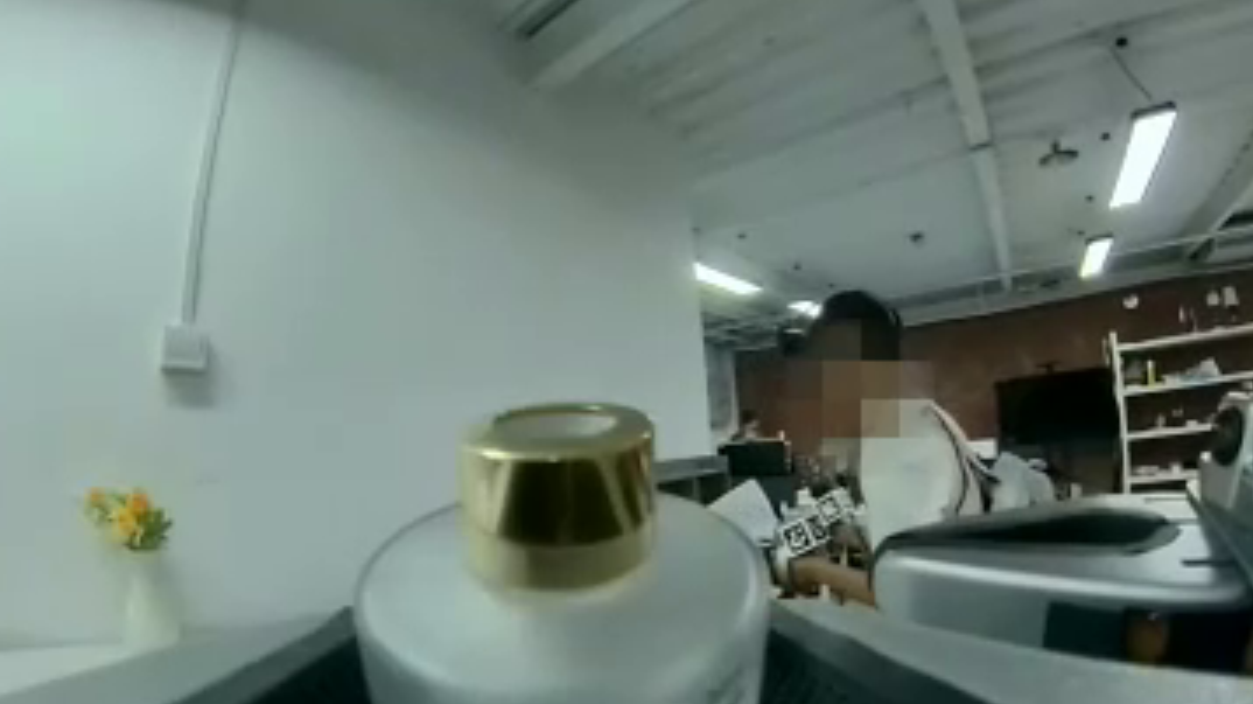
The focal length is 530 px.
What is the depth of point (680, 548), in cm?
7.8
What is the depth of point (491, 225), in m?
1.524
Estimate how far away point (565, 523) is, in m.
0.065
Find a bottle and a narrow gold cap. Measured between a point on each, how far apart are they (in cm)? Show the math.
Bottle: pixel (561, 639), depth ≈ 6.4 cm
Narrow gold cap: pixel (554, 481), depth ≈ 6.4 cm
Gap across the image ≈ 2.1 cm
Depth gap = 6.4 − 6.4 = 0.0 cm
Total distance = √(gap across the image² + depth gap²) = √(2.1² + 0.0²) = 2.1 cm
